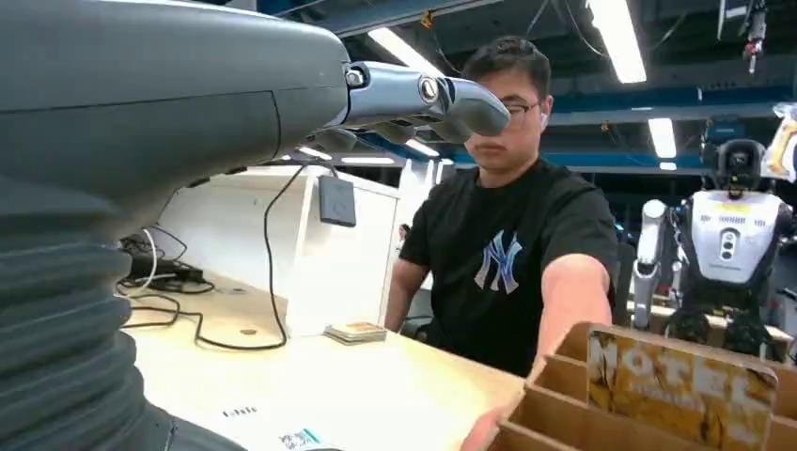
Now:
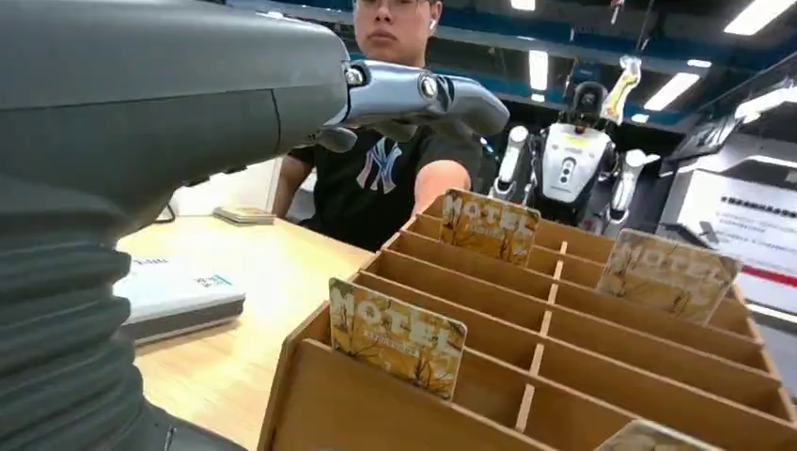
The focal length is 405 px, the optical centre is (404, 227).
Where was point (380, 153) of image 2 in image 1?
[498, 250]
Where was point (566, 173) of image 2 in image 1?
[728, 247]
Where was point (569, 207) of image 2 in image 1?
[741, 288]
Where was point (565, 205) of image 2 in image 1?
[735, 286]
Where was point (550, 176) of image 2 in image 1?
[706, 252]
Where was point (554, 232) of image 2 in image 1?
[792, 384]
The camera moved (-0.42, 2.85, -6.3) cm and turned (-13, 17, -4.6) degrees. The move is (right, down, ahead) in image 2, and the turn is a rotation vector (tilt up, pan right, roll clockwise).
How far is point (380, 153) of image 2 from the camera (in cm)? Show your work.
Match in image 1: (498, 250)
Lens distortion: small
Corrected for the turn = (498, 250) rotated by (13, -17, 4.6) degrees = (378, 160)
Shift in y = 160 - 153 = 7 px, too small to triangulate
Depth by eye ≈ 84.9 cm
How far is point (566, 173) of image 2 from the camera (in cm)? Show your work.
Match in image 1: (728, 247)
Lens distortion: small
Corrected for the turn = (728, 247) rotated by (13, -17, 4.6) degrees = (568, 176)
Shift in y = 176 - 173 = 3 px, too small to triangulate
Depth by eye ≈ 198.4 cm
